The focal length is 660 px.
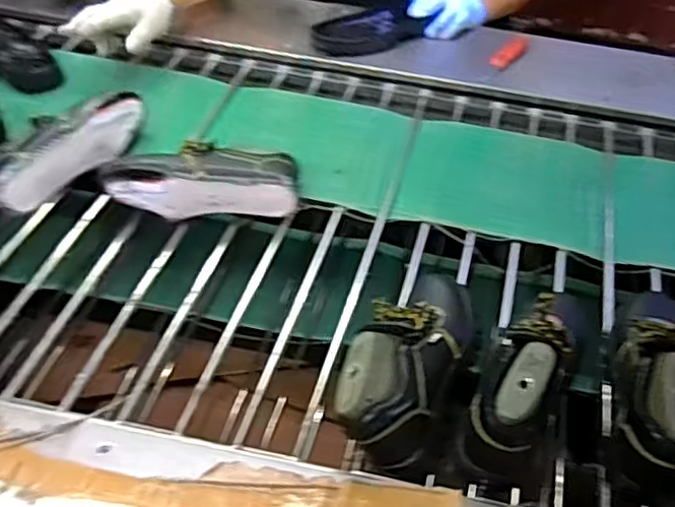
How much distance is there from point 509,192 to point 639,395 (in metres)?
0.456

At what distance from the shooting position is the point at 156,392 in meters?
1.125

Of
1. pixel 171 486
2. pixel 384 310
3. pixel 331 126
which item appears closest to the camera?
pixel 171 486

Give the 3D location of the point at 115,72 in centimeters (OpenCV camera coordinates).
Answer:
(-39.5, -32.1, 125.9)

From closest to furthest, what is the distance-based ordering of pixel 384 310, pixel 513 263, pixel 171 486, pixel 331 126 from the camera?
pixel 171 486, pixel 384 310, pixel 513 263, pixel 331 126

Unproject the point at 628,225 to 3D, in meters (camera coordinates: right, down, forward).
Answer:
(0.461, -0.045, 1.007)

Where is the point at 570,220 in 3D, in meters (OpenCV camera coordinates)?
(0.367, -0.051, 1.010)

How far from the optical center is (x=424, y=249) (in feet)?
3.223

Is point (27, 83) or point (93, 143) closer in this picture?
point (93, 143)

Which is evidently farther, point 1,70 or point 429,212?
point 1,70

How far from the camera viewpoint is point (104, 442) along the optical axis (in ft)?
2.337

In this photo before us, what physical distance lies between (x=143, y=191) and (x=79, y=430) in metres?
0.373

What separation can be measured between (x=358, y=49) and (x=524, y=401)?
883mm

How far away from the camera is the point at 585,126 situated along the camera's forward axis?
3.962ft

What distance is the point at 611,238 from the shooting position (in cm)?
98.6

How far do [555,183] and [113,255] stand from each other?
0.695 meters

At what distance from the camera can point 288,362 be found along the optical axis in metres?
1.190

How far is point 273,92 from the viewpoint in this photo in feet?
4.053

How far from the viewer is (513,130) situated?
3.996ft

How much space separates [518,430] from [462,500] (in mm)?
96

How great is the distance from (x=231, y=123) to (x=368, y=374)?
25.40 inches

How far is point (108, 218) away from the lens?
1023mm

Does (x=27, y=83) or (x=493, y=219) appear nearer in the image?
(x=493, y=219)
